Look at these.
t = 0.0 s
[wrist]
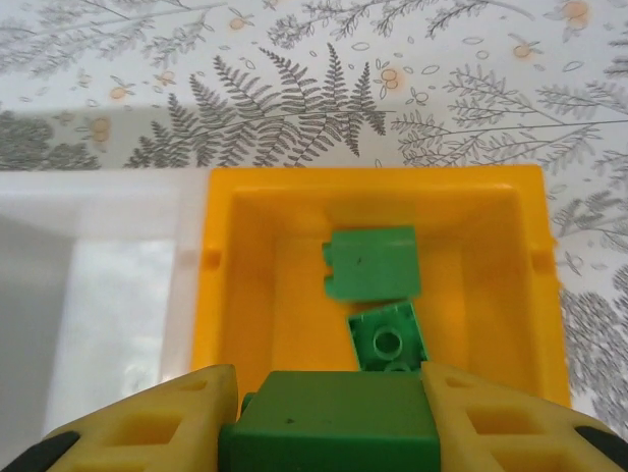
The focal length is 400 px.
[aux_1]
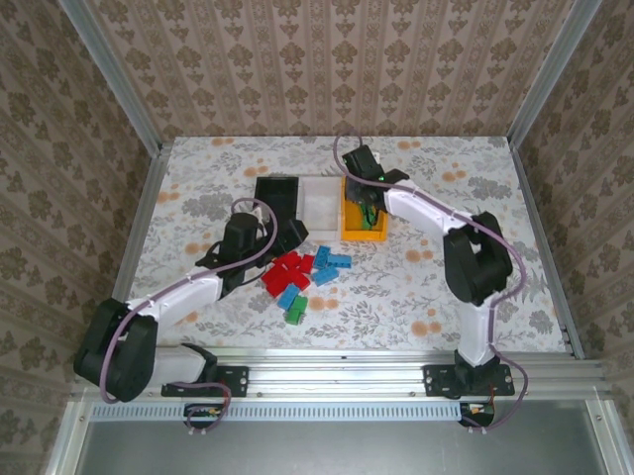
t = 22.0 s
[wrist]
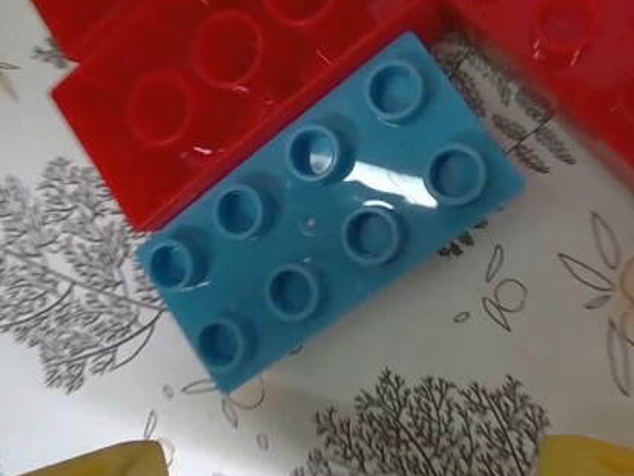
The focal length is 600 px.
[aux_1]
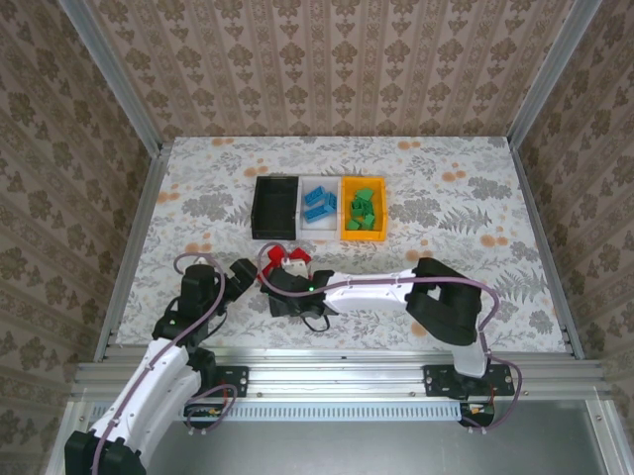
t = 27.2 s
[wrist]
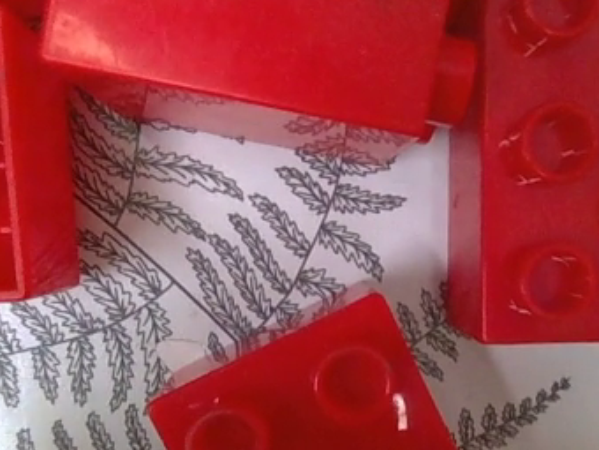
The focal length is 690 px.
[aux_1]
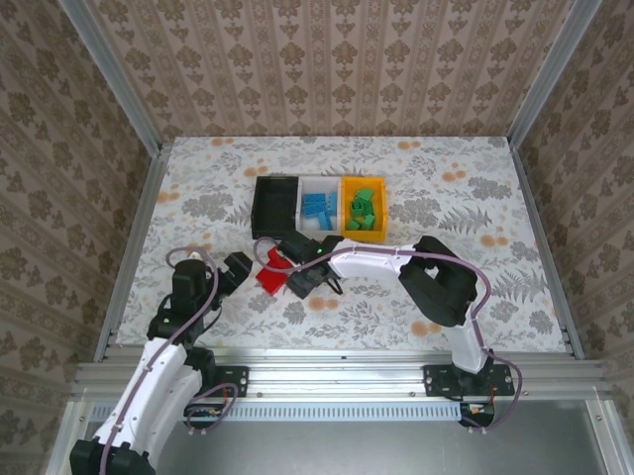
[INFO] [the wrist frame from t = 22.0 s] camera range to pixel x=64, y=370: 14.0 cm
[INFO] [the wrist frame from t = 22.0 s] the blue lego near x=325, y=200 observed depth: 9.8 cm
